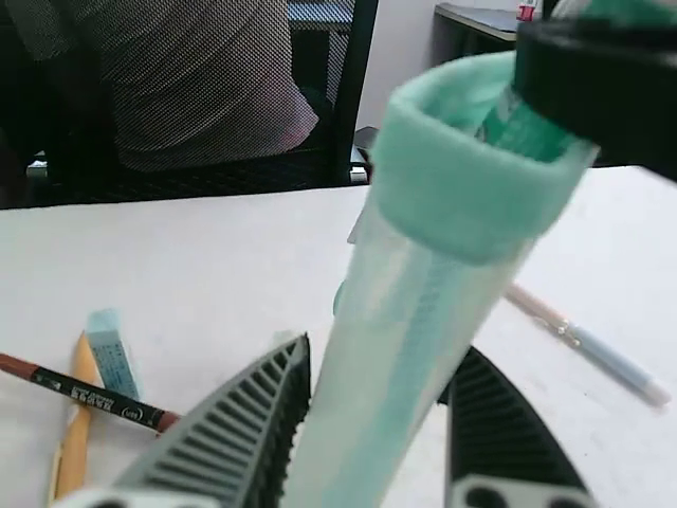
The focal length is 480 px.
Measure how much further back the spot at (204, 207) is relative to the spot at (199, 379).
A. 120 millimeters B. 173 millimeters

B.

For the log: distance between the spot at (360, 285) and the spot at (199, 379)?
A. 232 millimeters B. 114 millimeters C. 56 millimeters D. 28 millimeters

A.

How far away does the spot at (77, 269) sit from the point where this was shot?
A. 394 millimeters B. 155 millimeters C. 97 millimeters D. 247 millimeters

A.

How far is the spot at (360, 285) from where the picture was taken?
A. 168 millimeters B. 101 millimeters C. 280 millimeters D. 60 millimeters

B.

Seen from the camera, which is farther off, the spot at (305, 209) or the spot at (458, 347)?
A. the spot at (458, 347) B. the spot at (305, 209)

B.

